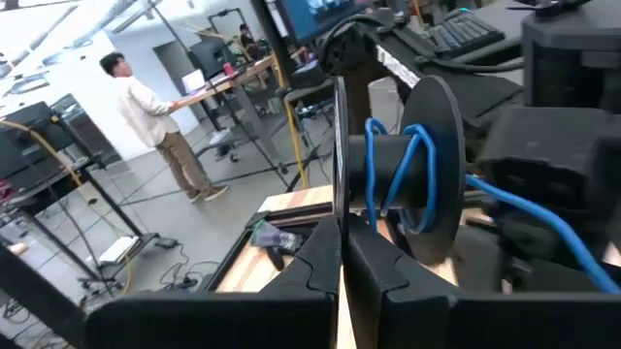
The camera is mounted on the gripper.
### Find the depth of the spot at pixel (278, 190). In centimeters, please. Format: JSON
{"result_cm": 270.8}

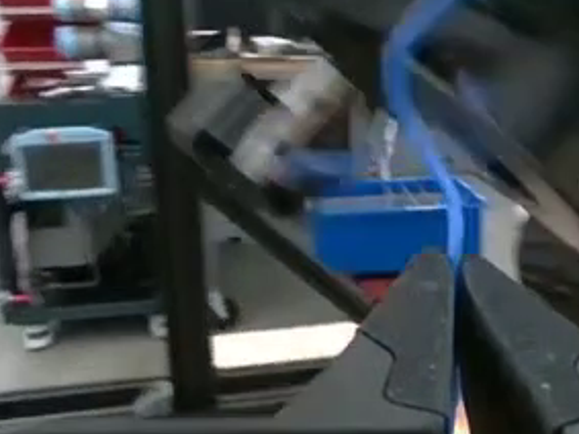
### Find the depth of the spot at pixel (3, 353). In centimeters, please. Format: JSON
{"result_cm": 246.0}

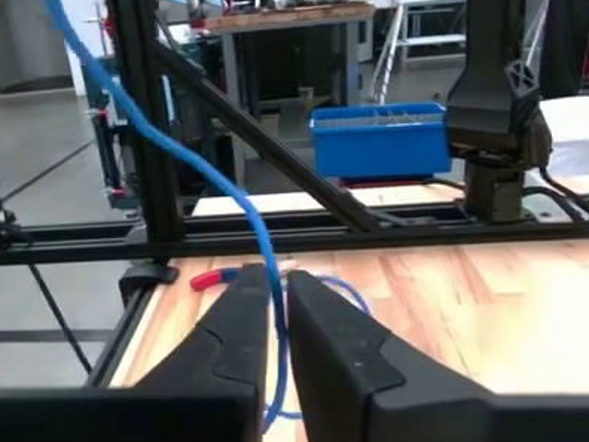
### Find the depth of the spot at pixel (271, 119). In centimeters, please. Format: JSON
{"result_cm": 317.2}

